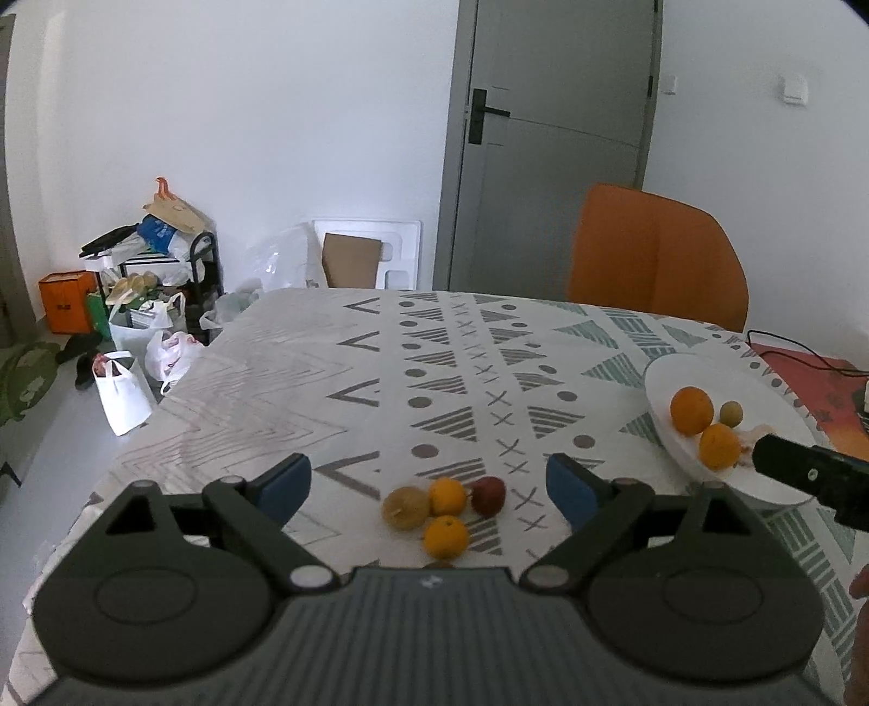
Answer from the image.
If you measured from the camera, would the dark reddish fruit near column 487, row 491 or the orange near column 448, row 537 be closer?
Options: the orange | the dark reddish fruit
the orange
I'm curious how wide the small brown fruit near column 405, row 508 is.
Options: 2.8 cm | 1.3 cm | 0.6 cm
2.8 cm
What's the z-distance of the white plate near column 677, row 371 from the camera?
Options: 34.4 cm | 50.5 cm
34.4 cm
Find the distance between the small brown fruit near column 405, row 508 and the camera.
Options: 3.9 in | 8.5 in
8.5 in
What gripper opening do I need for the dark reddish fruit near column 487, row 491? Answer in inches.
0.8 in
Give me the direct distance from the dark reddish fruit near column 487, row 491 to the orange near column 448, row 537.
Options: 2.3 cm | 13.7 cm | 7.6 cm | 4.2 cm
4.2 cm
